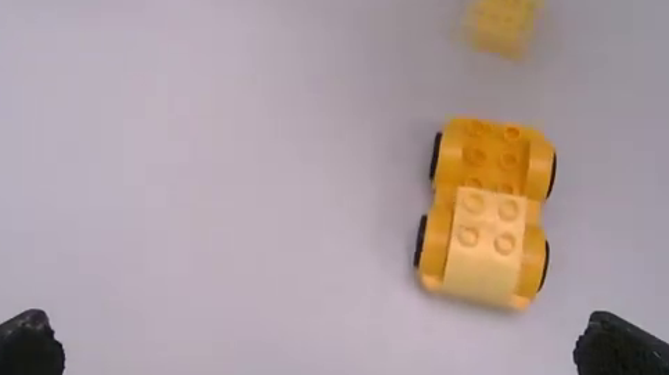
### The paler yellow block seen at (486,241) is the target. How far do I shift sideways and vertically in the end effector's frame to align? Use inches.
3.0 in right, 2.8 in down

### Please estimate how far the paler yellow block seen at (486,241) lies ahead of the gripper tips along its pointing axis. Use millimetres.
127 mm

